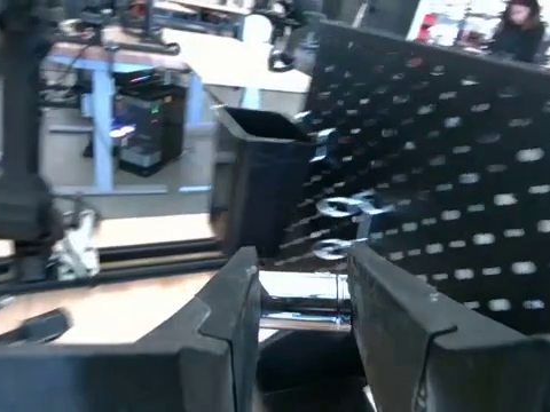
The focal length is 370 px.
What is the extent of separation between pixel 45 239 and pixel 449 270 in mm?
515

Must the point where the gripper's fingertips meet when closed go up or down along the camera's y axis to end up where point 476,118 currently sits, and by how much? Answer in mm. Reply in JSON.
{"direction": "up", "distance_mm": 67}

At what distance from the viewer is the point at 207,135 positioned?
116.06 inches

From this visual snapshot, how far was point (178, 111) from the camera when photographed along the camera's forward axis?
7.556 feet

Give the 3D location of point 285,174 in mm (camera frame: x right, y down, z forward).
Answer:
(9, -28, 328)

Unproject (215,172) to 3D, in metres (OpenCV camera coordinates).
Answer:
(-0.058, -0.033, 0.362)

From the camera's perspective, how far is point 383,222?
27.8cm

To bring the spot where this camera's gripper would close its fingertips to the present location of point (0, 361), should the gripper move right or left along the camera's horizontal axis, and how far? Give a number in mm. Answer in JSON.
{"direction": "left", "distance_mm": 32}

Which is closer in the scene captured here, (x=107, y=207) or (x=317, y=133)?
(x=317, y=133)

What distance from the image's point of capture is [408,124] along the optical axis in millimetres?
254

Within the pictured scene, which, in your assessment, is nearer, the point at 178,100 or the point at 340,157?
the point at 340,157

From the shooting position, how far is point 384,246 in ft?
0.911

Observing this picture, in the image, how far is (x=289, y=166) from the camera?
1.065 ft

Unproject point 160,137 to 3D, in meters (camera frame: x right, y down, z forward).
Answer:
(-0.690, -0.412, 2.214)

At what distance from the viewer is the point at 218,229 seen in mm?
380

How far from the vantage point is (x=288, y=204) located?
0.348 m

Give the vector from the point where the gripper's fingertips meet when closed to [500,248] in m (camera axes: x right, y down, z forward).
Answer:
(0.112, 0.005, 0.089)

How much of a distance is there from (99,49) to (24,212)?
1.416 metres

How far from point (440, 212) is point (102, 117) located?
190.8 centimetres

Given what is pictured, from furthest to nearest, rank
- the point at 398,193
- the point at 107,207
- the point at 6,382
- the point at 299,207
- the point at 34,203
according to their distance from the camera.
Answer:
the point at 107,207 > the point at 34,203 > the point at 299,207 > the point at 398,193 > the point at 6,382

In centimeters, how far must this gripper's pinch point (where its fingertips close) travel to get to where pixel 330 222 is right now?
22.5

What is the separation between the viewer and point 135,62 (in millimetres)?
1727

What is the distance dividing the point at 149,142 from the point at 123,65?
55.2cm

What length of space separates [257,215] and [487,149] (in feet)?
0.640

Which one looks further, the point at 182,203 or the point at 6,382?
the point at 182,203

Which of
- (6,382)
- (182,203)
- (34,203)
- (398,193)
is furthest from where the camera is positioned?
(182,203)

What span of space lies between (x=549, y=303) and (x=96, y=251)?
0.598m
